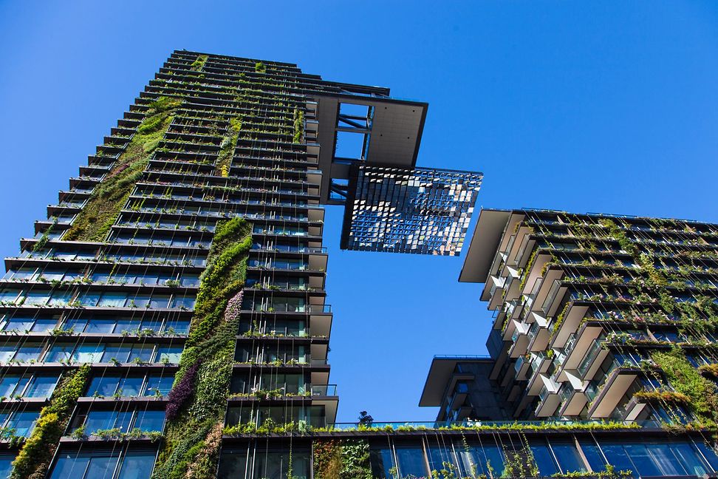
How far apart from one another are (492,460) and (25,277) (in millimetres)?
30831

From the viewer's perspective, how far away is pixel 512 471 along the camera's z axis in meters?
24.0

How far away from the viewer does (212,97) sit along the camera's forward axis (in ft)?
204

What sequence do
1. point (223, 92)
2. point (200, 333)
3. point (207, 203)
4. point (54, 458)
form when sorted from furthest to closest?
point (223, 92)
point (207, 203)
point (200, 333)
point (54, 458)

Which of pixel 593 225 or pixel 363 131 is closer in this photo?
pixel 593 225

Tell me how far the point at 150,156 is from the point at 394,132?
113 ft

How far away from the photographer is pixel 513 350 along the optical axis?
43.7m

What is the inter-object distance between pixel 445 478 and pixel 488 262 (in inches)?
1293

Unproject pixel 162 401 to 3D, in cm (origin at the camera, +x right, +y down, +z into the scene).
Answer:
(-1044, 859, 2570)

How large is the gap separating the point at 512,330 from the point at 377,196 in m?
31.7

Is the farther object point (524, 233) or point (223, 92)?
point (223, 92)

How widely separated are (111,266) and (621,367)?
116 ft

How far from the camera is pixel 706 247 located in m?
46.3

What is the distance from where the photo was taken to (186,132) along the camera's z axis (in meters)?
52.4

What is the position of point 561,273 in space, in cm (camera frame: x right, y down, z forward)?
(1697, 289, 4056)

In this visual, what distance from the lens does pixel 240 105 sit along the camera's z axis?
6103 centimetres

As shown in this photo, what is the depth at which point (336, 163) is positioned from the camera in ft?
232

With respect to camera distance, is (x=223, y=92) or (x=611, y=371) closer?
(x=611, y=371)

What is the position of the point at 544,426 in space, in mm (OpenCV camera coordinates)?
(10124, 10165, 26312)

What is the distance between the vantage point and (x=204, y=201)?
1654 inches

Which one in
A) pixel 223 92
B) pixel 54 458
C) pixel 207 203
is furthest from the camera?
pixel 223 92

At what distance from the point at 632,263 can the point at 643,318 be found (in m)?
8.44

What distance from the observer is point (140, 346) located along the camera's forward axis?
94.7 feet
